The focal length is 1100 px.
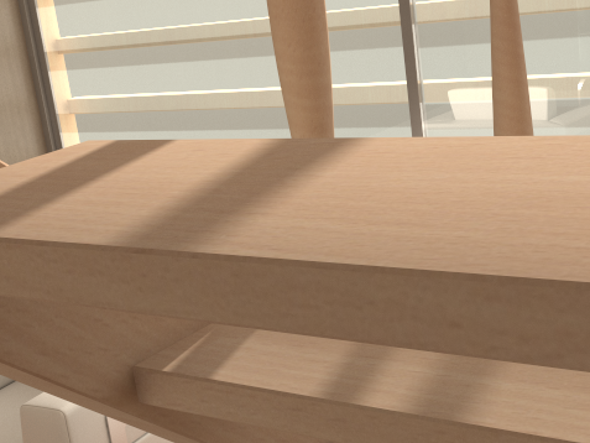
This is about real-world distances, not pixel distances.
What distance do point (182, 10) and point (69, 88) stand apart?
894mm

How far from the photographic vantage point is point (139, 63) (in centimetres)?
521

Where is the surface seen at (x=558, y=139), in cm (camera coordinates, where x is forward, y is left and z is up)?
(55, -13, 4)

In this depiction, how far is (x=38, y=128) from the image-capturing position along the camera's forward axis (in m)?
5.68

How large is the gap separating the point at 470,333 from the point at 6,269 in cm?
24

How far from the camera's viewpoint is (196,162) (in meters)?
0.62

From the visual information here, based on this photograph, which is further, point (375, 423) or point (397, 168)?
point (375, 423)

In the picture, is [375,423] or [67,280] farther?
[375,423]

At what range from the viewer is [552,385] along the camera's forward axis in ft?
2.22

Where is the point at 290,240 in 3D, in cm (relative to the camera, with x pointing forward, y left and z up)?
(43, 0, -1)

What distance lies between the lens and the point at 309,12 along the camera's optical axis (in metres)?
0.99

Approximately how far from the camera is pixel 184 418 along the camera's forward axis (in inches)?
33.4

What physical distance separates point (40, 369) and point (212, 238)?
1.05ft

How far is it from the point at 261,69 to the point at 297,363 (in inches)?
162

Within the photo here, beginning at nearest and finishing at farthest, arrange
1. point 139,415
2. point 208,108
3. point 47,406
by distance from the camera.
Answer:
point 139,415 < point 47,406 < point 208,108

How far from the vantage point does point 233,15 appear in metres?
4.81

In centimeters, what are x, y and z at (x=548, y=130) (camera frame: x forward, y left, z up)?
(410, -92, 33)

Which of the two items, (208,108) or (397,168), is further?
(208,108)

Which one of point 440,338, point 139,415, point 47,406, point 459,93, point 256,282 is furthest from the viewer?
point 459,93

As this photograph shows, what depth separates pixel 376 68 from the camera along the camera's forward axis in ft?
14.7

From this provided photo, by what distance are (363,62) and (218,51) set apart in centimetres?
75

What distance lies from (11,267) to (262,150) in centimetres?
18

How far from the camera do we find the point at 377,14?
4397 millimetres
